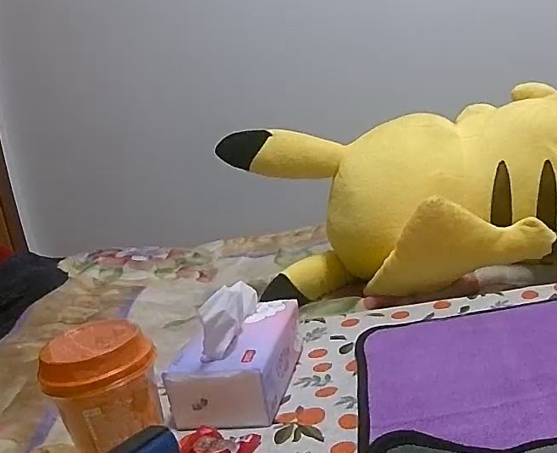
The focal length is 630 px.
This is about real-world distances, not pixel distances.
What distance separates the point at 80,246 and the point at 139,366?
1.792 m

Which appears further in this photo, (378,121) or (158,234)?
(158,234)

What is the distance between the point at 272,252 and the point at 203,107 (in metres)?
0.947

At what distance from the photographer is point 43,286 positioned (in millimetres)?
974

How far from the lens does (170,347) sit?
0.783 meters

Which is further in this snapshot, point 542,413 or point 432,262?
point 432,262

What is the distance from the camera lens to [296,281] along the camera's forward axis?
2.790 feet

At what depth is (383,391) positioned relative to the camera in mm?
526

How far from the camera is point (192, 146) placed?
6.379 feet

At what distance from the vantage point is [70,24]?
190.3cm

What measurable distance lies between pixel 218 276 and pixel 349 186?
0.324 metres

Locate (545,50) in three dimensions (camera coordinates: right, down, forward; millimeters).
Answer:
(778, -546, 1719)

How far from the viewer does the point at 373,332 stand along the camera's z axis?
25.76 inches

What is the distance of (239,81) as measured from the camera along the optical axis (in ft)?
6.154

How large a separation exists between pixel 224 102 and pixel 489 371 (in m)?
1.509

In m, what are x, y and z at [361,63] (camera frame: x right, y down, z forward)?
(0.232, -0.485, 1.813)

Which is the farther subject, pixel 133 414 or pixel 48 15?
pixel 48 15

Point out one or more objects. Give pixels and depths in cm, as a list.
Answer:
- orange-lidded jar [101, 386]: 37.6 cm
- yellow plush [466, 207]: 76.5 cm
- purple towel [525, 369]: 50.8 cm
